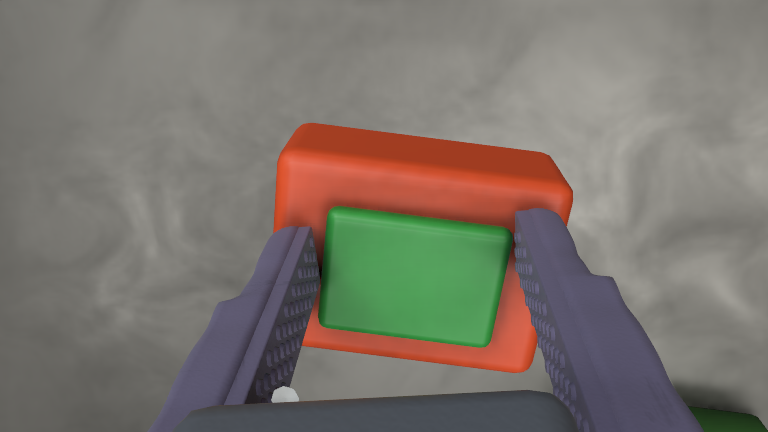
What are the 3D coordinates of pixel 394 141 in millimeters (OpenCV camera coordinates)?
(3, -21, 179)

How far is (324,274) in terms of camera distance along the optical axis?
16.7 centimetres

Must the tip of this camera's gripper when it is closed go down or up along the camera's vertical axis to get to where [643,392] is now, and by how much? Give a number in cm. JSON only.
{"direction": "down", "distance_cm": 1.8}

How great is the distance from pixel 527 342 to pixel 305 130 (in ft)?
0.28

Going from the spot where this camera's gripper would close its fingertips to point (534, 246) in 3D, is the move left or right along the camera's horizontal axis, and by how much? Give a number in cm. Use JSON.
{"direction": "right", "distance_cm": 2.6}

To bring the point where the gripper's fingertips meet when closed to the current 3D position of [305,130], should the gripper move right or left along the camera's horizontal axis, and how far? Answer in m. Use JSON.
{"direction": "left", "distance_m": 0.030}

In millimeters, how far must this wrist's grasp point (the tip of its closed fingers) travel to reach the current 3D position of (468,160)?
27

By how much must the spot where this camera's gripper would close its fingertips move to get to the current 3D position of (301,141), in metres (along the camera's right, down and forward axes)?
(-0.030, -0.028, 0.000)

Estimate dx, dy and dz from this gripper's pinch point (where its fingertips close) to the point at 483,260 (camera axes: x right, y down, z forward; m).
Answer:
(0.017, 0.003, -0.006)

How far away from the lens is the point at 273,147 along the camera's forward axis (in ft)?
1.24

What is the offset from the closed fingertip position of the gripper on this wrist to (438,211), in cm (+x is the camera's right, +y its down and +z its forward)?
(0.6, -0.9, -0.4)

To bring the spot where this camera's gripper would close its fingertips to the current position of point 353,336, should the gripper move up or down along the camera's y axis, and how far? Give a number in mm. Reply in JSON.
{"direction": "down", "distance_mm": 26}

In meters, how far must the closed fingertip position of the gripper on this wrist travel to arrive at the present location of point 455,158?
0.03

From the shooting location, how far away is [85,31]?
1.174 ft

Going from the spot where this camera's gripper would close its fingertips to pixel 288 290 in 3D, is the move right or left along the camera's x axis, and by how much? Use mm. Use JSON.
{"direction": "left", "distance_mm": 29}

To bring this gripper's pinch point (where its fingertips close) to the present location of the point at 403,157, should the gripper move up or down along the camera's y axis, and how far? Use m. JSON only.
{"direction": "up", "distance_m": 0.023}

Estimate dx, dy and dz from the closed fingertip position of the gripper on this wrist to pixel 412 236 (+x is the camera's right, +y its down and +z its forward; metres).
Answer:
(-0.001, -0.003, -0.008)

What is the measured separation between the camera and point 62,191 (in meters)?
0.40

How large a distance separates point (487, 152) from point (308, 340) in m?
0.07

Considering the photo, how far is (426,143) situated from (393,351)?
0.197 ft
